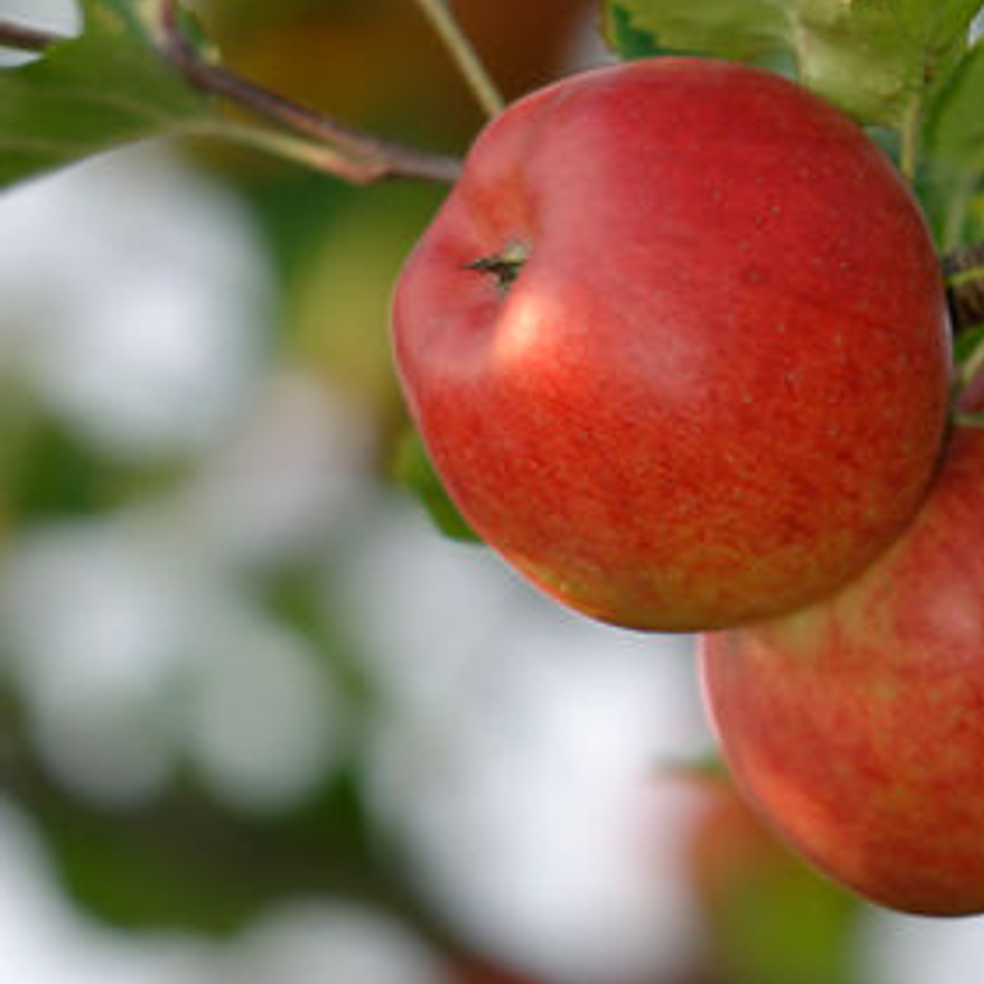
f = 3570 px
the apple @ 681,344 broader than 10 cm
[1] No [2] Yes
1
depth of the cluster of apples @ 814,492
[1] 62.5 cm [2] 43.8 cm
2
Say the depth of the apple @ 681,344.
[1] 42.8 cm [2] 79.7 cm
1
